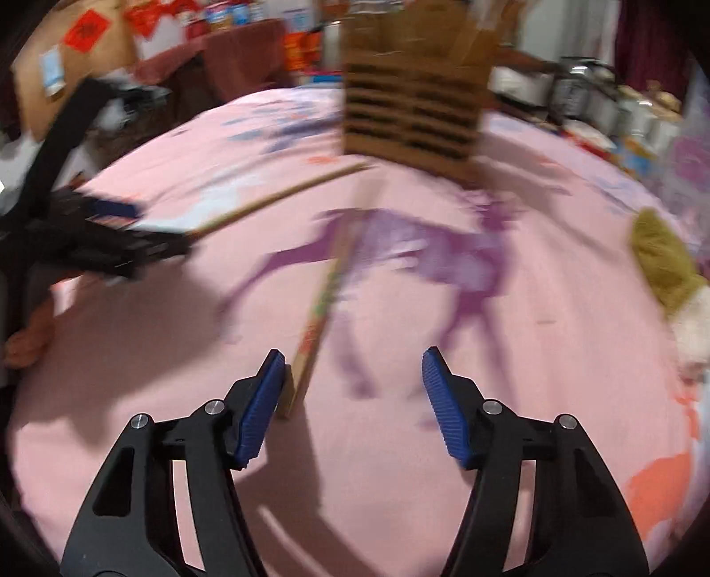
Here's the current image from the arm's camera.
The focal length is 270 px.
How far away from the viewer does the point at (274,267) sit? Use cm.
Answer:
~16.1 centimetres
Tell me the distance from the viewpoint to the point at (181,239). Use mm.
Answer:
~155 millimetres
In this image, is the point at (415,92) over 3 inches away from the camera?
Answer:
yes
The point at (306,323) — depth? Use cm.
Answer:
~13.8 centimetres
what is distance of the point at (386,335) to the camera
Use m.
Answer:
~0.135 metres
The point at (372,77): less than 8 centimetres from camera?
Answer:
no
